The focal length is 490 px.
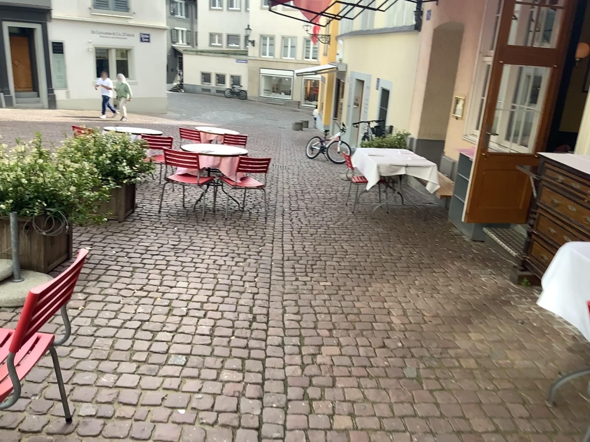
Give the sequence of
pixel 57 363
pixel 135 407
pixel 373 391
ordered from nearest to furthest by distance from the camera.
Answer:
1. pixel 57 363
2. pixel 135 407
3. pixel 373 391

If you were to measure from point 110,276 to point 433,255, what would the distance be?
289 centimetres

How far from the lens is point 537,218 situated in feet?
12.6

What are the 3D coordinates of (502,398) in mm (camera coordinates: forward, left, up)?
(2373, -1025, -856)

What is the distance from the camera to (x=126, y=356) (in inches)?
99.1

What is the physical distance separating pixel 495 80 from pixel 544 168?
1.29m

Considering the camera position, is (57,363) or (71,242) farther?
(71,242)

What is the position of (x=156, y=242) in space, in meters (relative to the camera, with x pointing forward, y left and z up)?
(4.50, 1.22, -0.19)

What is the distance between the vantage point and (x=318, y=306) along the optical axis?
338 centimetres

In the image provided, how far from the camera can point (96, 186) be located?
402 cm

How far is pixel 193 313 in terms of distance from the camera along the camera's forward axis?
3117mm

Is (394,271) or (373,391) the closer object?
(373,391)

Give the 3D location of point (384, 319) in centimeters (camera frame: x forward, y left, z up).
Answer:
(319, -62, -64)

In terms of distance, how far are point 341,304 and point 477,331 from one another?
2.94ft

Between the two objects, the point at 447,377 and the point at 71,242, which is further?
the point at 71,242

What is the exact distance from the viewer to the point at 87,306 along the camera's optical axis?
3.03 metres

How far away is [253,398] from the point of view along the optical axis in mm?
2289

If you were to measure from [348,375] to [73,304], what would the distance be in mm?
1725

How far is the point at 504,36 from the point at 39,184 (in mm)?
4104

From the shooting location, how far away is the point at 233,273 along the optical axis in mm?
3904

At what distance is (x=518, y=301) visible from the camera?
11.9 ft

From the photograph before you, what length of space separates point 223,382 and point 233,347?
1.16ft

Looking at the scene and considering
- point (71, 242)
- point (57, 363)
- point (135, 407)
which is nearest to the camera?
point (57, 363)
